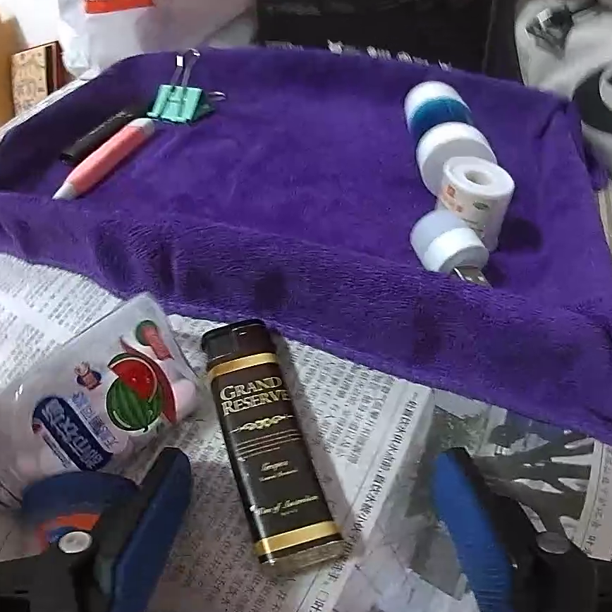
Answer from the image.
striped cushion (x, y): Not in view
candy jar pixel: (80, 408)
